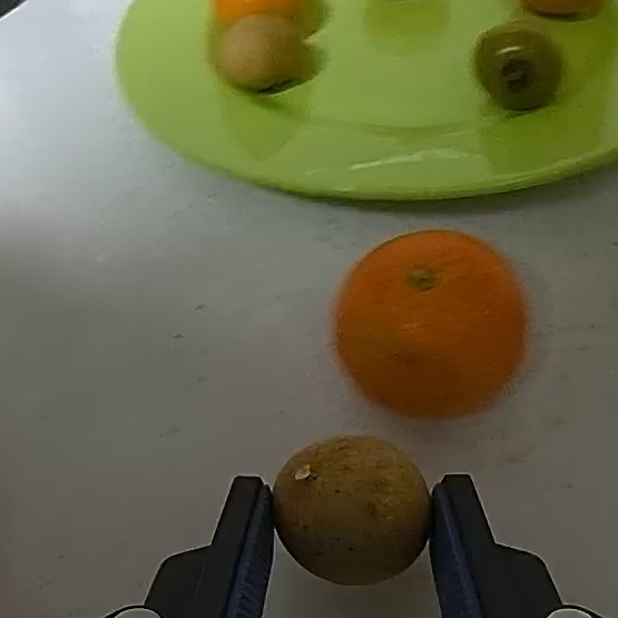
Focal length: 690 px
[request] Which way must the camera pan, right or left, for the orange at column 430, row 315 to leave the frame without ever passing the middle?
[reply] left
[request] Which side of the orange at column 430, row 315 do I nudge, left or right, so it ends up closer to the middle of the image?
[reply] right
